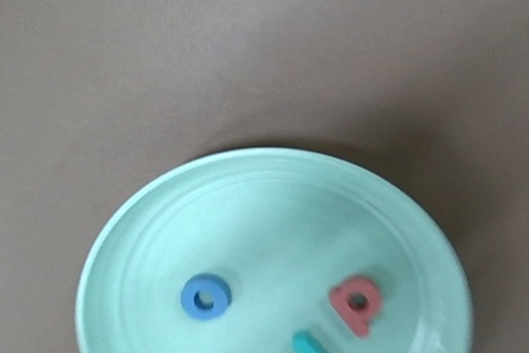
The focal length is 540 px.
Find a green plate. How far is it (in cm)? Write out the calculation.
Position in the image: (148, 241)
Opposite edges: (75, 319), (471, 319)
Span in pixels = 471 − 75 = 396 px
Real span ≈ 19.6 cm
Depth = focal length × real span / span in pixels = 540 × 19.6 / 396 = 26.7 cm
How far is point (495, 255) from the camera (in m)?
0.29
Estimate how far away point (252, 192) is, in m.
0.26
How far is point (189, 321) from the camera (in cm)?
28.8
